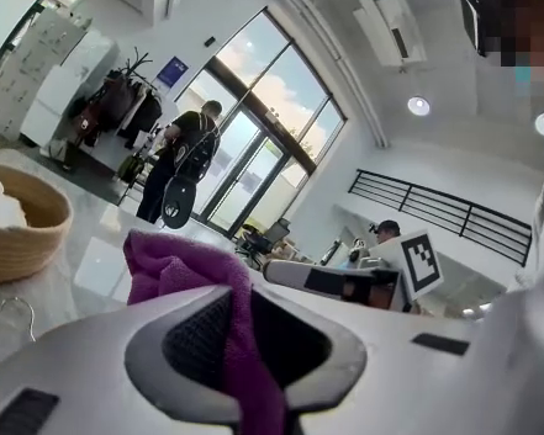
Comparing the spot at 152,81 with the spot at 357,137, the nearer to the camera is the spot at 152,81.
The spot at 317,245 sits 5.48 metres from the camera.
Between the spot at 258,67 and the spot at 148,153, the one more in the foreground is the spot at 148,153.
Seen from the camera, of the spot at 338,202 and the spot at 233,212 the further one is the spot at 338,202.
